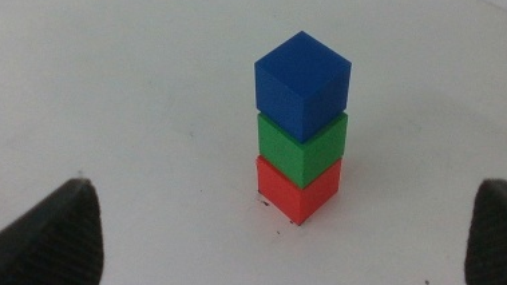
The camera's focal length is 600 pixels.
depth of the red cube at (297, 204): 48.8 cm.
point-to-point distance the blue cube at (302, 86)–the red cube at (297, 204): 12.5 cm.
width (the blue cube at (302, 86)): 6.9 cm.
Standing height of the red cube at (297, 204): 4.9 cm.
